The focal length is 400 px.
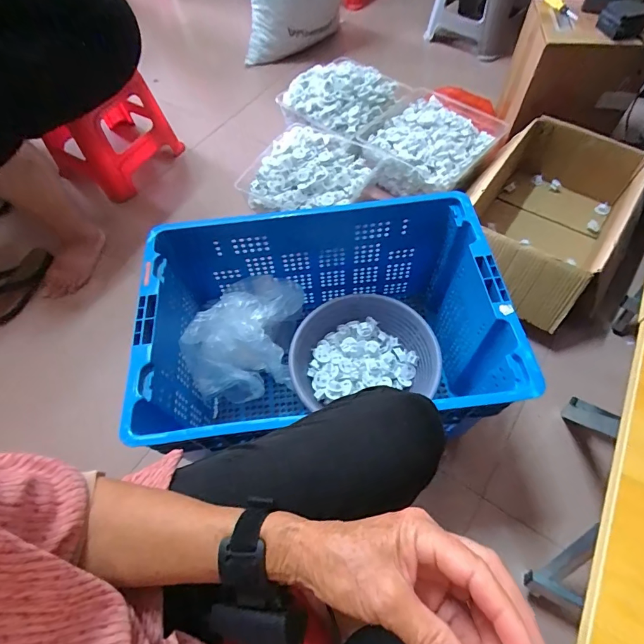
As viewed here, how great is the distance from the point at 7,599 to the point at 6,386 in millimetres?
1058

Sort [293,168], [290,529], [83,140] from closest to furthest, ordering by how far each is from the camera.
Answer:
[290,529]
[293,168]
[83,140]

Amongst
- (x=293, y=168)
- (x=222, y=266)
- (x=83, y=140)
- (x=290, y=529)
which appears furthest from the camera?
(x=83, y=140)

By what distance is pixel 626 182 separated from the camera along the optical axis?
1087 millimetres

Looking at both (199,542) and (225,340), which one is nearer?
(199,542)

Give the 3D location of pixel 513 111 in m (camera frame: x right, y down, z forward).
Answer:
(0.538, -0.593, 1.123)

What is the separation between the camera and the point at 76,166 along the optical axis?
1269 mm

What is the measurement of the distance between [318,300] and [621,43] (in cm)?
93.2

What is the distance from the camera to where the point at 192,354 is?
74.5 centimetres

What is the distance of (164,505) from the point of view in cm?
31.6

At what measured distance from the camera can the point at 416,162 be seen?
40.73 inches

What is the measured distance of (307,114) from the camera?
1149 millimetres

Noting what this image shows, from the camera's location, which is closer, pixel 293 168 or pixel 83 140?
pixel 293 168

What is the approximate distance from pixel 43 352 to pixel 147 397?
27.85 inches

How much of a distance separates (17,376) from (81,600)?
103.1 cm

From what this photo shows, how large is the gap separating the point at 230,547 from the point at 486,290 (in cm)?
52.4

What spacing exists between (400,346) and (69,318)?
887mm

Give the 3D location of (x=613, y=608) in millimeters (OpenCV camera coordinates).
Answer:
(174, 171, 238)

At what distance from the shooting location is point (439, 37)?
5.103ft

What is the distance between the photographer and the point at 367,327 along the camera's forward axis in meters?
0.88

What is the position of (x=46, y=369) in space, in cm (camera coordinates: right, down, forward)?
(-74.6, 12.8, 108.1)

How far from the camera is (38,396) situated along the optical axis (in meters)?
1.08

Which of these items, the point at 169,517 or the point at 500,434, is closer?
the point at 169,517
